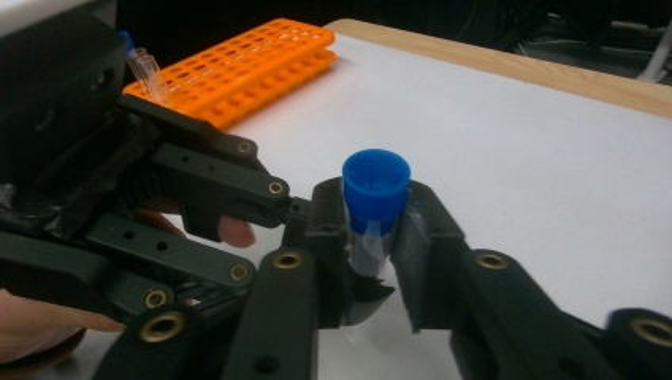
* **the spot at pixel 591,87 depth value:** 38 centimetres
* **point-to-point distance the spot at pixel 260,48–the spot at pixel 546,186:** 35 centimetres
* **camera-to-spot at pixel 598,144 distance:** 29 centimetres
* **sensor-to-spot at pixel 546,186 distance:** 27 centimetres
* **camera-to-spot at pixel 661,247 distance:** 22 centimetres
